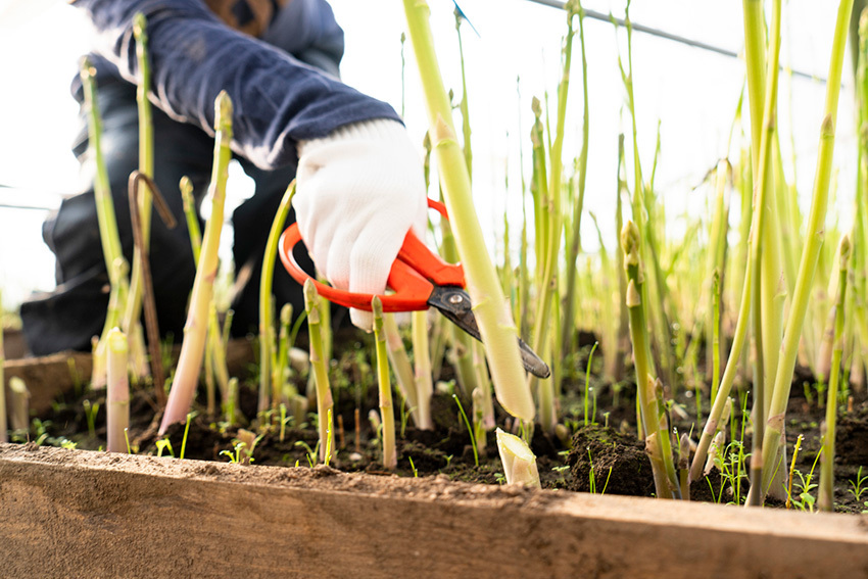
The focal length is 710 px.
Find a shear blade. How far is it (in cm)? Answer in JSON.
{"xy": [467, 323], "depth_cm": 35.8}
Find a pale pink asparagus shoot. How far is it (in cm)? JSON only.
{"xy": [202, 278], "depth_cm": 43.4}
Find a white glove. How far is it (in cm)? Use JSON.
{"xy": [358, 204], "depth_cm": 43.4}
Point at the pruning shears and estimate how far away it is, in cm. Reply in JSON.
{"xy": [413, 287], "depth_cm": 38.5}
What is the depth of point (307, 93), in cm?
47.7
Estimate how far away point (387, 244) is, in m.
0.403
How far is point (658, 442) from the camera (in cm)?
29.0
